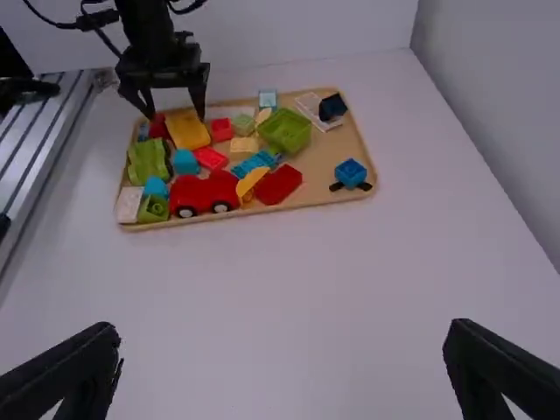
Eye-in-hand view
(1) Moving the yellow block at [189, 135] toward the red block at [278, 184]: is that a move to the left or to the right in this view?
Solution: right
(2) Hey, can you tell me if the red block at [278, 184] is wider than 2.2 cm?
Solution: yes
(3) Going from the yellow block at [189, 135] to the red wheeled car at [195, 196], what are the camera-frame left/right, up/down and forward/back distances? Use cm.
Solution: right 3.3 cm, down 10.4 cm and back 9.2 cm
